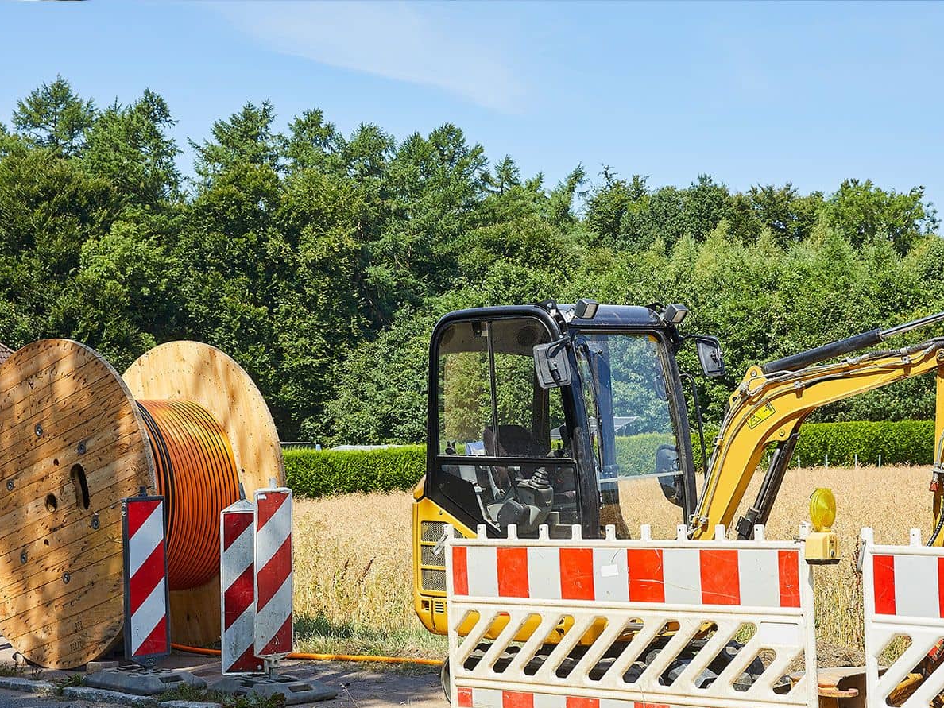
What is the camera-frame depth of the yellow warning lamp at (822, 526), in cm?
594.9
